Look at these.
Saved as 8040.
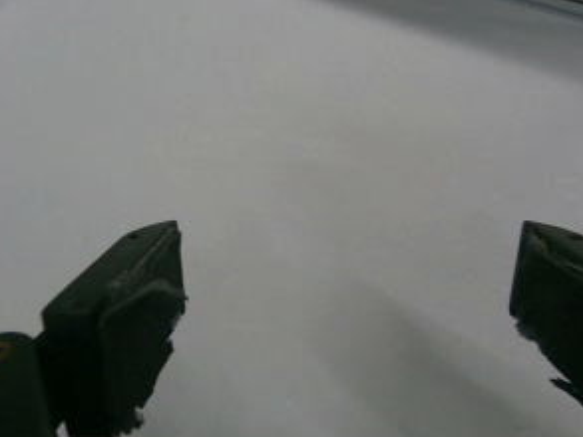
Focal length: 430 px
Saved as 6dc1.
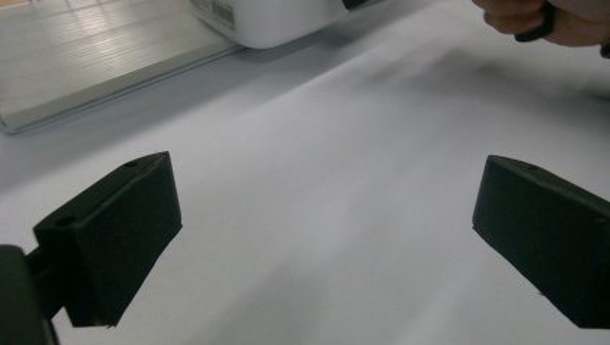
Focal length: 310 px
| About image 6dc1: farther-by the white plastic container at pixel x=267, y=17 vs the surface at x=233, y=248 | 63 mm. |
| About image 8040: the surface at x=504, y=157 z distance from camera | 162 mm. |
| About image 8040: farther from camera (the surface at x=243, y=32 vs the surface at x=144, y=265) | The surface at x=243, y=32. |
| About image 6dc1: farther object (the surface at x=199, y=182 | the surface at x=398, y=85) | The surface at x=398, y=85. |
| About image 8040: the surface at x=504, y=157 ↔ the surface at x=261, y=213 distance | 95 mm. |
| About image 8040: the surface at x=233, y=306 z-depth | 149 mm. |
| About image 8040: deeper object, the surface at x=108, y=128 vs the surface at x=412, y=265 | The surface at x=108, y=128. |
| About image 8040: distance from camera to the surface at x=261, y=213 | 167 mm. |
